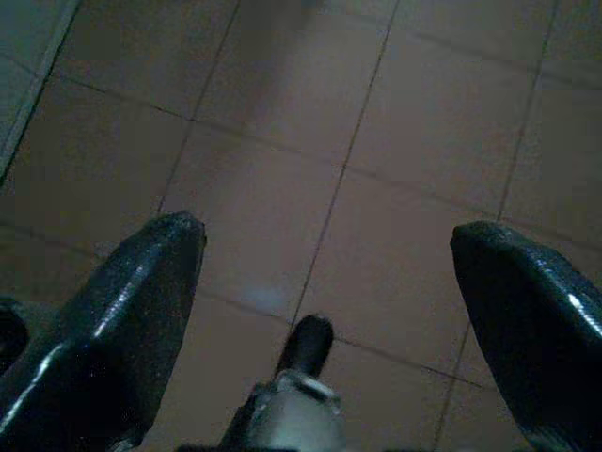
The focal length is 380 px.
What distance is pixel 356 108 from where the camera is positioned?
2.403 feet

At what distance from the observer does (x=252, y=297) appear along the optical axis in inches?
27.01

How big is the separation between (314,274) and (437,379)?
0.919 feet

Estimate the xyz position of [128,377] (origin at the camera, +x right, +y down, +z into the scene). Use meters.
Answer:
(-0.029, 0.026, 0.063)

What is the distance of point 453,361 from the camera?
0.667 metres

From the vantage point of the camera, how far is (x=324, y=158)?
71.6 centimetres

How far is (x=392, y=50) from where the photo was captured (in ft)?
2.485

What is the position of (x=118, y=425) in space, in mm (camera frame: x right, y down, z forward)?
(-30, 34, 64)

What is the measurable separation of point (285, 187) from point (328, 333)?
0.902ft

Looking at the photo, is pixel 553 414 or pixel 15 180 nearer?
pixel 553 414

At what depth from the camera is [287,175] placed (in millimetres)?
708

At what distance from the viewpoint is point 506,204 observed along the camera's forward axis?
0.716 metres

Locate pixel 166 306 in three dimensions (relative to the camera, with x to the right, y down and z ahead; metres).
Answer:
(-0.026, 0.017, 0.075)

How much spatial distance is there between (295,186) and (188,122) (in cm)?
23.6

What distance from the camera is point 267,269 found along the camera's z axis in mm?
690

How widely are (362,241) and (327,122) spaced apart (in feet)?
0.768

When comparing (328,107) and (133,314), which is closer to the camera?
(133,314)

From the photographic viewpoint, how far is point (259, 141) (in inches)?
28.13

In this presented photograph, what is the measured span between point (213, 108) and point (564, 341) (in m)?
0.727

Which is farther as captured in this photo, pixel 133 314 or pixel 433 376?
pixel 433 376

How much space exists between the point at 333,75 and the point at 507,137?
0.359m
